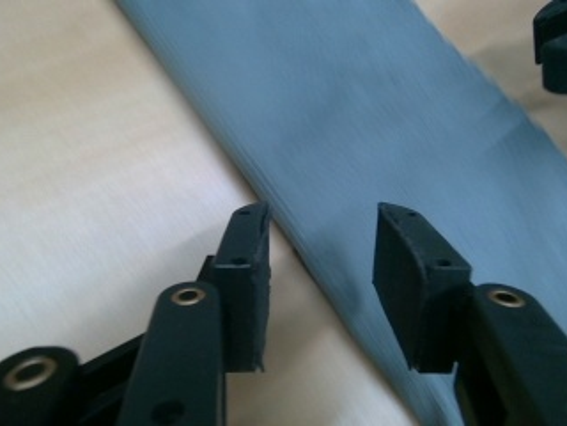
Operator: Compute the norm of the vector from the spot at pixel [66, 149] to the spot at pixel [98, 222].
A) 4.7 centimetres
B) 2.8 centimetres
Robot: B)
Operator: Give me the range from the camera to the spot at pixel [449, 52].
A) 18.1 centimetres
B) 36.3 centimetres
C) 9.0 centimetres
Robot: A)
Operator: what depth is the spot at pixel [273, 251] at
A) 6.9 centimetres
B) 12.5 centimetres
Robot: B)
